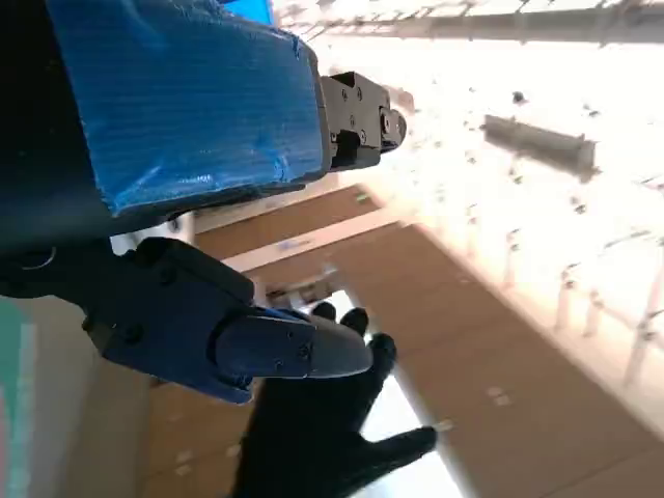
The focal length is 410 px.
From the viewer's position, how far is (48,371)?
1.781m

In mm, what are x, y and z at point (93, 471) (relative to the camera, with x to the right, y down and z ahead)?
(-1085, 1008, 1844)

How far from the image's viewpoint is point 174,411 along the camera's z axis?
253.3cm

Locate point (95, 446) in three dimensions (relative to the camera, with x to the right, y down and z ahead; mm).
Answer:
(-1124, 935, 1929)

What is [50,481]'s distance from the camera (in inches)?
61.80

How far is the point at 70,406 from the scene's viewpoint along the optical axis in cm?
184.4

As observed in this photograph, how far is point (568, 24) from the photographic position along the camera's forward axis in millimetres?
2184

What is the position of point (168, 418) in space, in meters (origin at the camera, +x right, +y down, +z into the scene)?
(-0.999, 1.029, 2.490)

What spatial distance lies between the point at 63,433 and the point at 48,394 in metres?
0.181

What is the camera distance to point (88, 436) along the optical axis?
1904 millimetres

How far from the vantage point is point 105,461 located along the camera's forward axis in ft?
6.439

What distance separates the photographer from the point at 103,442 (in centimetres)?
199.9

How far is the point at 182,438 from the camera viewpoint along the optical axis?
2354 mm
